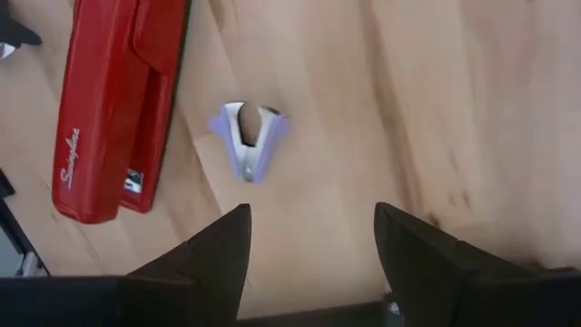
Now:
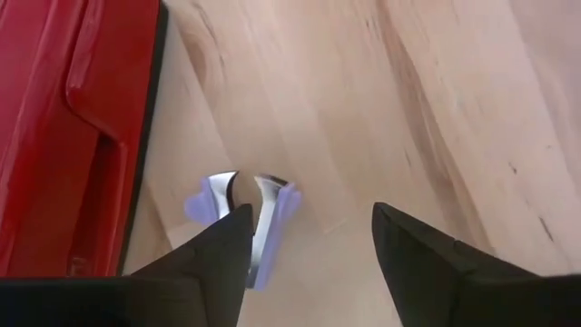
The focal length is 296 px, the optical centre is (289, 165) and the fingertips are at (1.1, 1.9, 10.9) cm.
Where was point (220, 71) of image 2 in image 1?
[234, 22]
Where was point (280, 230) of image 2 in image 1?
[272, 145]
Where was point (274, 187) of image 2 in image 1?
[270, 115]
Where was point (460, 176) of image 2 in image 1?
[401, 117]
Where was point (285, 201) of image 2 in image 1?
[277, 125]
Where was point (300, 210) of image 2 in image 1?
[287, 131]
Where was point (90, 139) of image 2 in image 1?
[145, 72]
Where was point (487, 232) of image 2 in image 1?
[414, 160]
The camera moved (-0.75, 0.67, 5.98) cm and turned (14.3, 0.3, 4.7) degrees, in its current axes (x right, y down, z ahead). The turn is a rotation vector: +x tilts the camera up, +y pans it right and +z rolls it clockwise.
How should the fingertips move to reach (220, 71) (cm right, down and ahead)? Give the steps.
Same point in image 1: (234, 22)
Lens distortion: small
With the camera's turn undone = (234, 22) rotated by (-14.3, -0.3, -4.7) degrees = (229, 109)
Parallax in y = 109 - 71 = 38 px
Pixels from centre = 109 - 165 = -56 px
Depth = (focal length * move down - pixels from centre * move ahead) / parallax = (296 * 0.67 - (-56) * 5.98) / 38 = (198.32 - (-334.88)) / 38 = 533.2 / 38 = 14.0 cm
Right of the camera = (x - centre x) * depth / focal length = (220 - 289) * 14.0 / 296 = -3.3 cm
Down from the camera = (y - centre y) * depth / focal length = (71 - 165) * 14.0 / 296 = -4.4 cm
From the fingertips = (right, down, depth) - fingertips = (-3.3, -4.4, 14.0) - (1.1, 1.9, 10.9) = (-4.4, -6.3, 3.1) cm
If I closed now, would that point be between the fingertips? no
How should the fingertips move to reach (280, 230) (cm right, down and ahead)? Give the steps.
Same point in image 1: (272, 145)
Lens distortion: small
With the camera's turn undone = (272, 145) rotated by (-14.3, -0.3, -4.7) degrees = (272, 221)
Parallax in y = 221 - 230 = -9 px, too small to triangulate
Depth: about 13.9 cm
Right of the camera = (x - centre x) * depth / focal length = (280 - 289) * 13.9 / 296 = -0.4 cm
Down from the camera = (y - centre y) * depth / focal length = (230 - 165) * 13.9 / 296 = 3.1 cm
From the fingertips = (right, down, depth) - fingertips = (-0.4, 3.1, 13.9) - (1.1, 1.9, 10.9) = (-1.5, 1.2, 3.0) cm
If I closed now, would that point be between the fingertips? no
